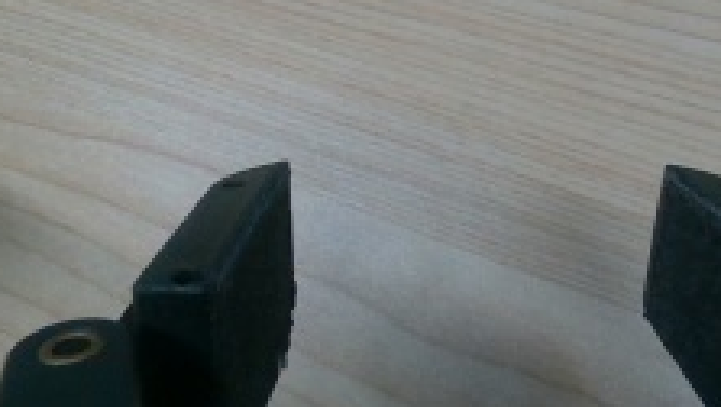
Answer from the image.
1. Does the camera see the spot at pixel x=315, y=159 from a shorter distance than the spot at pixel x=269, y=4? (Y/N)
Y
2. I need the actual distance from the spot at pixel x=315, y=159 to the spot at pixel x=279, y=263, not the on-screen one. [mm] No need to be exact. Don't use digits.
Sixty millimetres
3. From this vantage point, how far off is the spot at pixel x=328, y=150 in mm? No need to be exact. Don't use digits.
One hundred fifty-one millimetres
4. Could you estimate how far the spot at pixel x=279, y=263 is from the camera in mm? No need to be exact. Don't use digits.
Ninety-three millimetres
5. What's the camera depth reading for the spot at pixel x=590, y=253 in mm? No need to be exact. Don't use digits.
One hundred thirty-four millimetres
